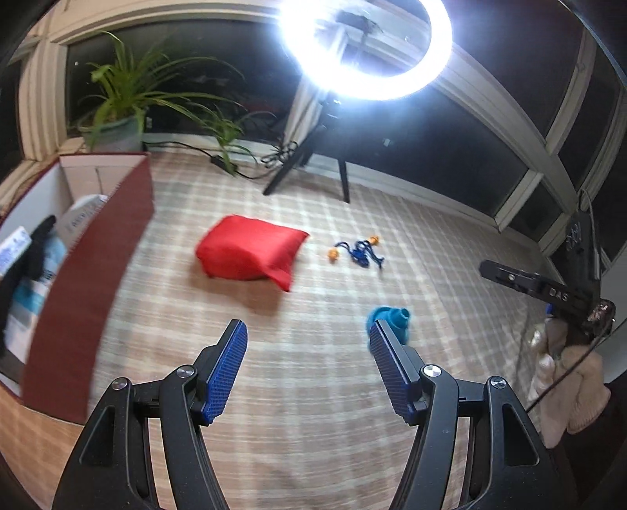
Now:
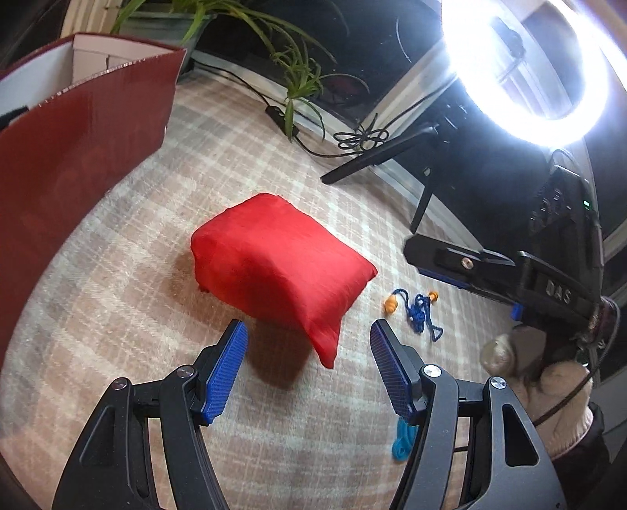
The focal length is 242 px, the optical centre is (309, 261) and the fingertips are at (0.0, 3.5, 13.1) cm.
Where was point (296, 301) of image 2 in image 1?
[264, 266]
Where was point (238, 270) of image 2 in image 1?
[226, 261]
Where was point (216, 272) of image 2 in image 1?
[214, 266]
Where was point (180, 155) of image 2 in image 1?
[168, 213]
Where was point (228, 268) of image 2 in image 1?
[220, 261]
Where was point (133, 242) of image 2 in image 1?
[162, 268]
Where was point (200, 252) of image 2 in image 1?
[202, 258]
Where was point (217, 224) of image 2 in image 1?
[205, 241]
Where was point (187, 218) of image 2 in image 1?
[188, 246]
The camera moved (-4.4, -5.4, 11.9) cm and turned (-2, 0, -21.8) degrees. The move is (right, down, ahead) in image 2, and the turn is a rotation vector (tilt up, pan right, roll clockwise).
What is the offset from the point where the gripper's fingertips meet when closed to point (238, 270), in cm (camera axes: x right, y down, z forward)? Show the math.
Match in image 1: (226, 261)
Lens distortion: too large to triangulate
Depth ≈ 13.0 cm
Right of the camera ≈ -4.0 cm
Down from the camera ≈ 0.5 cm
From the fingertips = (right, down, depth) − fingertips = (-4.0, 0.5, 13.0) − (0.0, 3.5, 13.1) = (-4.0, -3.0, -0.1) cm
Between the fingers? no
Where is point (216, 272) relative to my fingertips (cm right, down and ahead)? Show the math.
Match in image 1: (214, 266)
Lens distortion: too large to triangulate
Depth ≈ 12.9 cm
Right of the camera ≈ -5.2 cm
Down from the camera ≈ 0.6 cm
From the fingertips = (right, down, depth) − fingertips = (-5.2, 0.6, 12.9) − (0.0, 3.5, 13.1) = (-5.2, -2.9, -0.2) cm
Between the fingers? no
